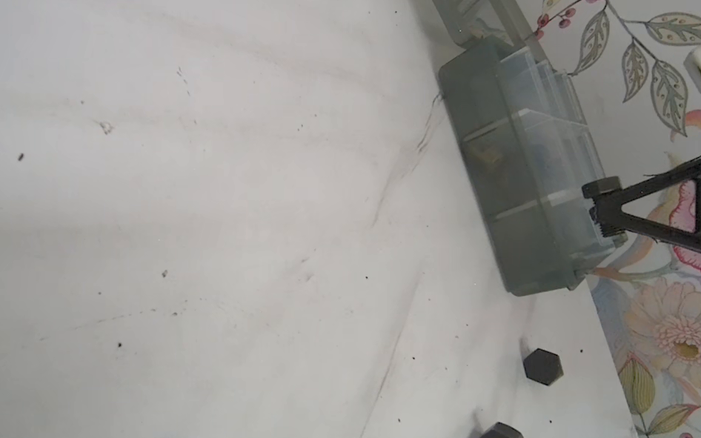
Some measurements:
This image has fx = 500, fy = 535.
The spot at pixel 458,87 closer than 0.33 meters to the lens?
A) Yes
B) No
B)
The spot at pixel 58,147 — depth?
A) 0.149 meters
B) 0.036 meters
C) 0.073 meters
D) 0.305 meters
A)
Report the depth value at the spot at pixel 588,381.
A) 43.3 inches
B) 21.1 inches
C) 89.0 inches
B)
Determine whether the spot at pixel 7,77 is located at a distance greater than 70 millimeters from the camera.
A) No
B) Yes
B)
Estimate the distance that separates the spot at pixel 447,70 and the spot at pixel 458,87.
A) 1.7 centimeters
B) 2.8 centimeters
A)
